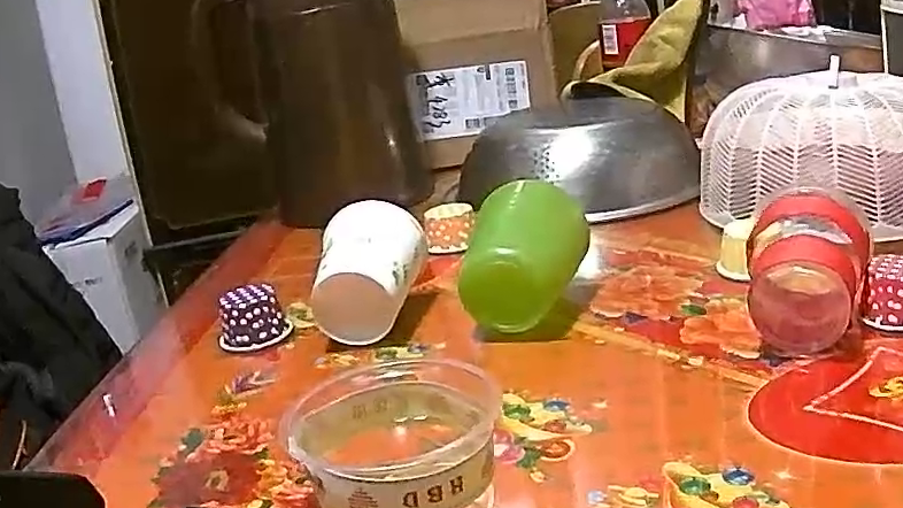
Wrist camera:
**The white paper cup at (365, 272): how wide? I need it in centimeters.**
roughly 5.8 cm

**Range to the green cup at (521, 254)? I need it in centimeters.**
roughly 46.5 cm

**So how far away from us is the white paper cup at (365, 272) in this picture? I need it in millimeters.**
roughly 479 mm

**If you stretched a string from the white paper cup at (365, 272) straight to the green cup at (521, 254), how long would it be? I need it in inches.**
roughly 3.5 in

